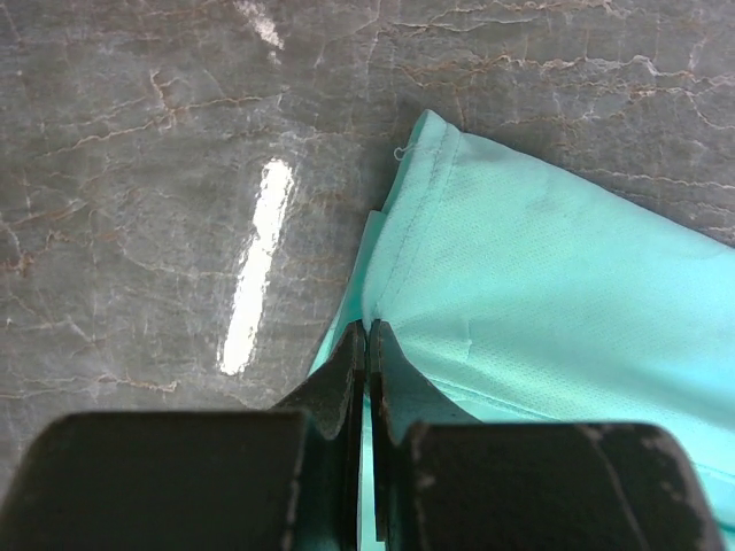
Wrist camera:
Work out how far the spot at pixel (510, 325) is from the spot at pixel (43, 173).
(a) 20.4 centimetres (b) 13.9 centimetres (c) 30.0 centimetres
(a)
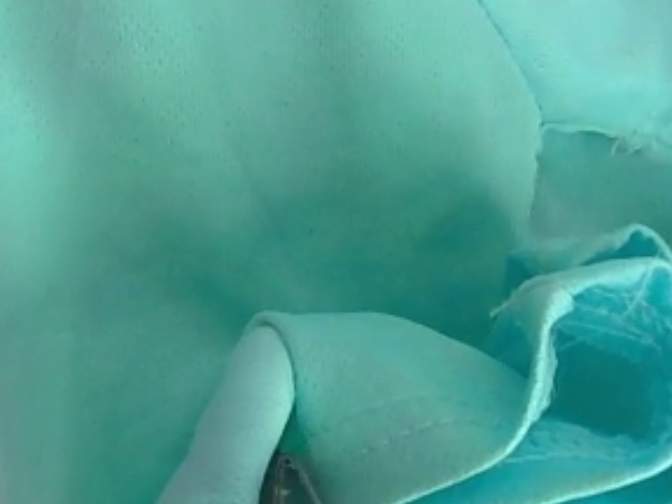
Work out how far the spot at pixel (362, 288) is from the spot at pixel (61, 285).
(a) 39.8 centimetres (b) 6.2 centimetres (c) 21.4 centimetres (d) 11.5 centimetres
(b)
